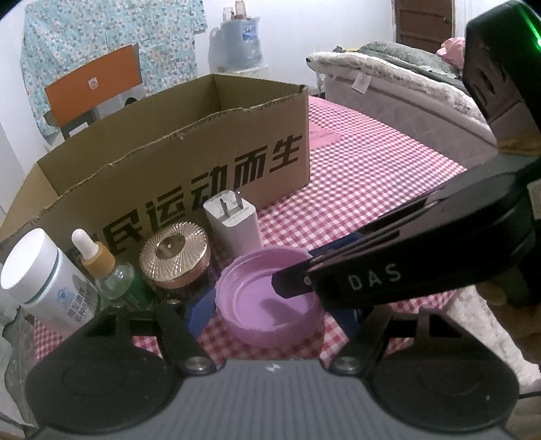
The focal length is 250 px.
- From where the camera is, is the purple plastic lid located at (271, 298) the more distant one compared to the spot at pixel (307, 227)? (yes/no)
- no
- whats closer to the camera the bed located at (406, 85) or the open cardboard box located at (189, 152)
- The open cardboard box, it seems.
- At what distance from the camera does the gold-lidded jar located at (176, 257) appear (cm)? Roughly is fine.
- Maybe 16 centimetres.
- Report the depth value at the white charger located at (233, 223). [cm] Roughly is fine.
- 17 centimetres from the camera.
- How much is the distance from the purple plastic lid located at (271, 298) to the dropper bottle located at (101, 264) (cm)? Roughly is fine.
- Estimated: 11 centimetres.
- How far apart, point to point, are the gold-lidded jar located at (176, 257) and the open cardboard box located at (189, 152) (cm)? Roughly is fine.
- approx 7 centimetres
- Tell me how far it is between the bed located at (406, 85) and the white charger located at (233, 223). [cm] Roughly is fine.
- It's about 57 centimetres.
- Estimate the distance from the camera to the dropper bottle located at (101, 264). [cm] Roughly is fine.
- Its depth is about 12 centimetres.
